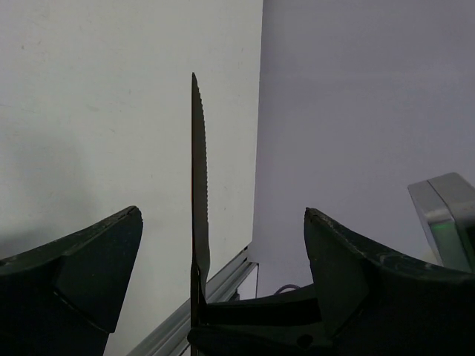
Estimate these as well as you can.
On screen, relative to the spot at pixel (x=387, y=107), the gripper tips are lower.
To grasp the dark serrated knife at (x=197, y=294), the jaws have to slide left.
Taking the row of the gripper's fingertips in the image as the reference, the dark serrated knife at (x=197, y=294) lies below it.
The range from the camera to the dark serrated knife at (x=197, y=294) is 18 centimetres.
